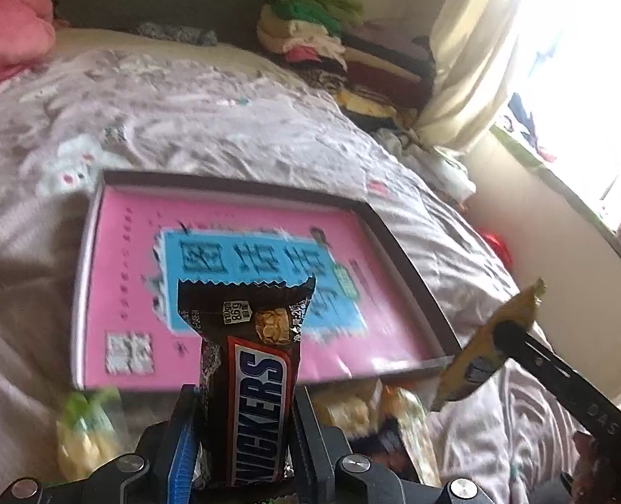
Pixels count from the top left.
viewer distance to pixel (336, 143)	732 mm
viewer distance to pixel (210, 7)	1560 mm
viewer distance to pixel (281, 48)	1568 mm
viewer distance to pixel (498, 364)	206 mm
viewer distance to pixel (46, 429)	123 mm
viewer distance to pixel (294, 435)	89 mm
